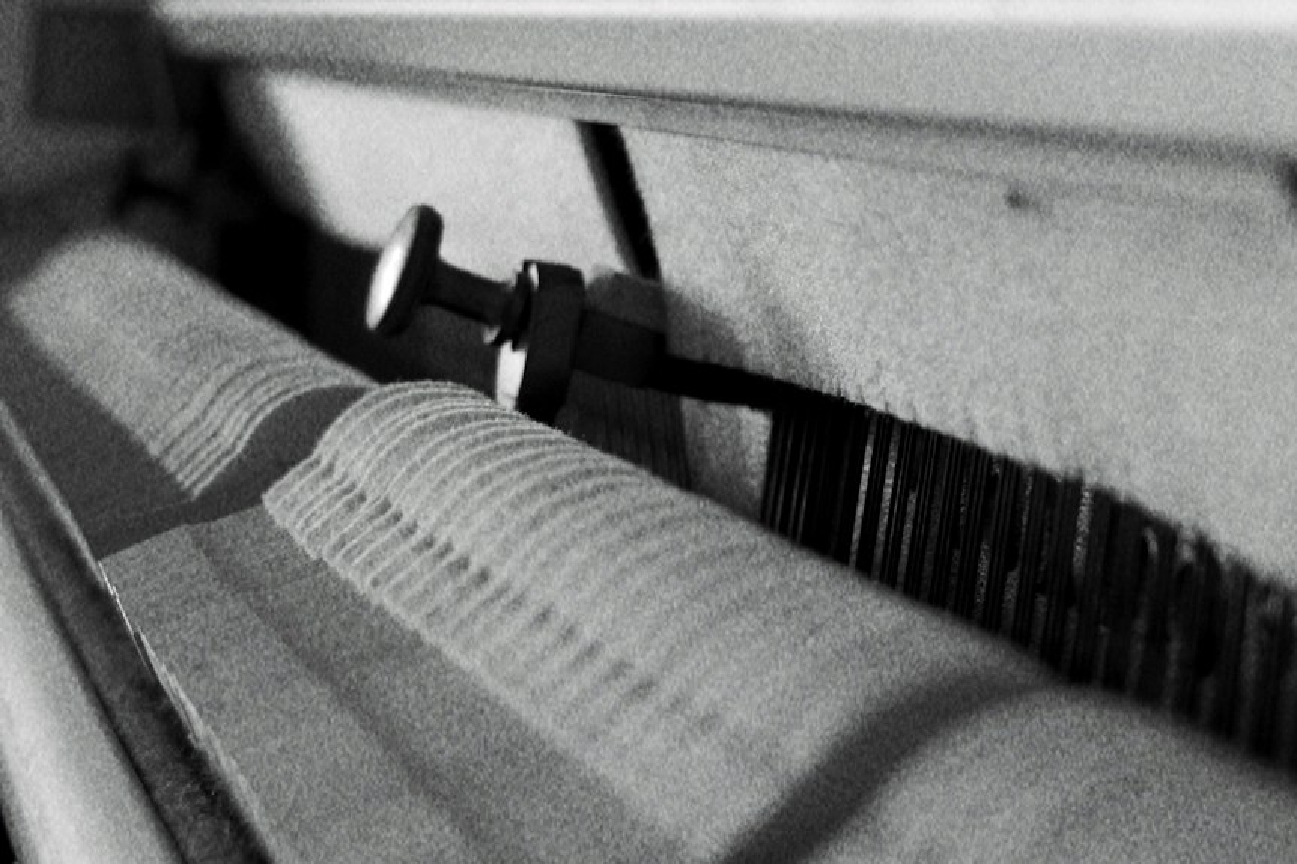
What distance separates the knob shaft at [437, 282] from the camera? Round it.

Maybe 42 in.

